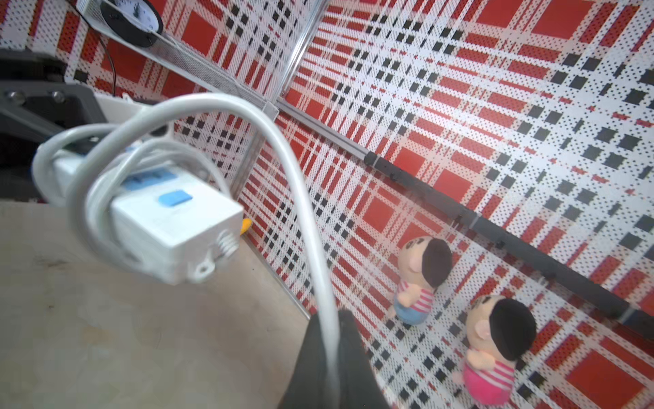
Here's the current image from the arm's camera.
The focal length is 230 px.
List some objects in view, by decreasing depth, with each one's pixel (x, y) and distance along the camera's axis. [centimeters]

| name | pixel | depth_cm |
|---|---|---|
| plush doll | [424, 263] | 43.9 |
| round analog clock | [136, 21] | 43.5 |
| plush doll | [499, 329] | 38.4 |

